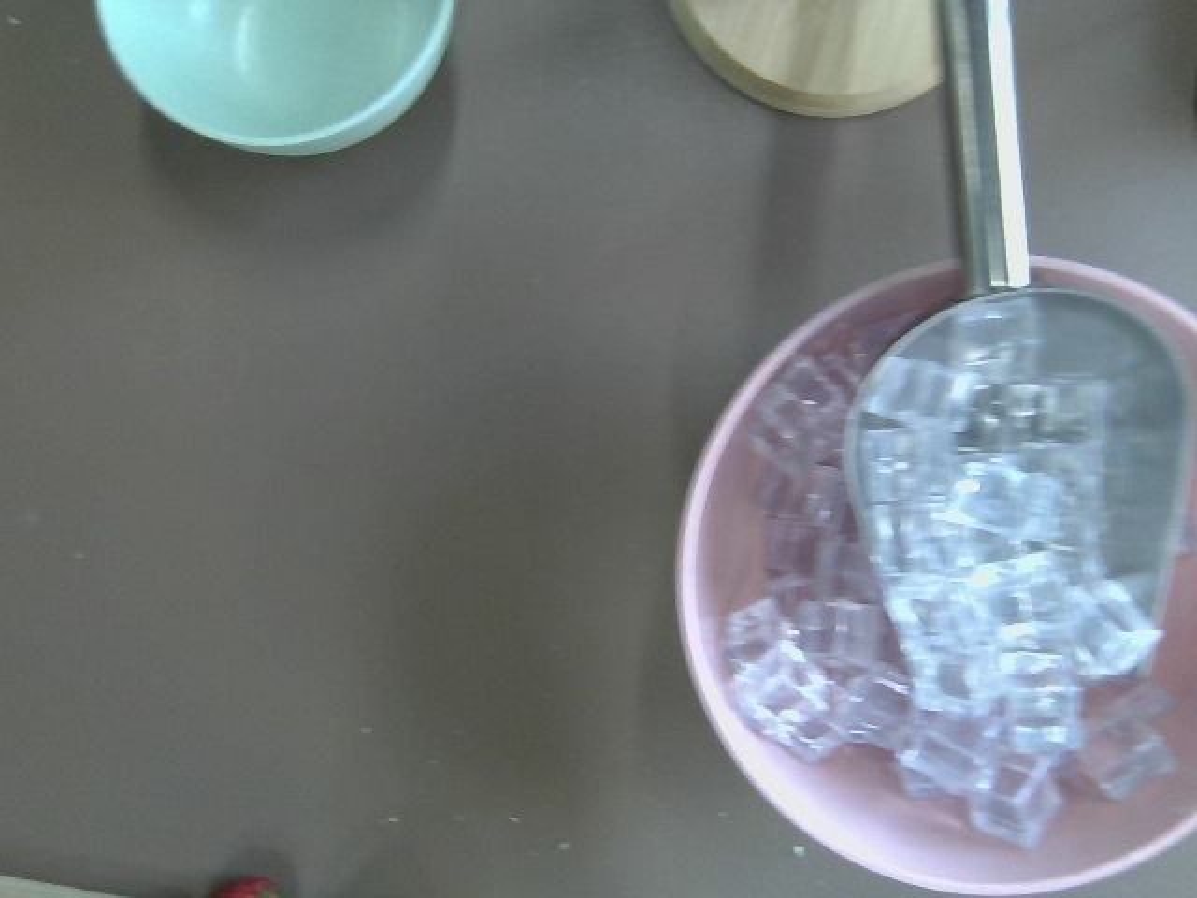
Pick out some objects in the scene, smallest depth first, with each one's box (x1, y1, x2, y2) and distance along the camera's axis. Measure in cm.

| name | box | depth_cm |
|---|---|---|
| metal scoop | [844, 0, 1191, 619] | 27.3 |
| clear plastic ice cube | [1070, 580, 1161, 677] | 27.3 |
| clear plastic ice cube | [950, 297, 1042, 384] | 27.5 |
| clear plastic ice cube | [941, 460, 1062, 541] | 27.6 |
| clear plastic ice cube | [999, 651, 1085, 756] | 27.7 |
| clear plastic ice cube | [864, 355, 976, 432] | 27.8 |
| clear plastic ice cube | [887, 574, 991, 657] | 27.9 |
| clear plastic ice cube | [903, 640, 1002, 718] | 28.0 |
| clear plastic ice cube | [969, 754, 1064, 849] | 28.5 |
| clear plastic ice cube | [898, 713, 999, 795] | 28.9 |
| clear plastic ice cube | [1074, 720, 1176, 801] | 28.9 |
| pink bowl | [677, 258, 1197, 896] | 29.9 |
| clear plastic ice cube | [733, 642, 844, 761] | 30.1 |
| clear plastic ice cube | [844, 666, 913, 750] | 30.9 |
| clear plastic ice cube | [795, 599, 888, 668] | 31.3 |
| clear plastic ice cube | [722, 595, 791, 668] | 31.6 |
| clear plastic ice cube | [765, 518, 821, 574] | 34.2 |
| round wooden object | [670, 0, 941, 118] | 36.3 |
| mint green bowl | [95, 0, 454, 155] | 37.0 |

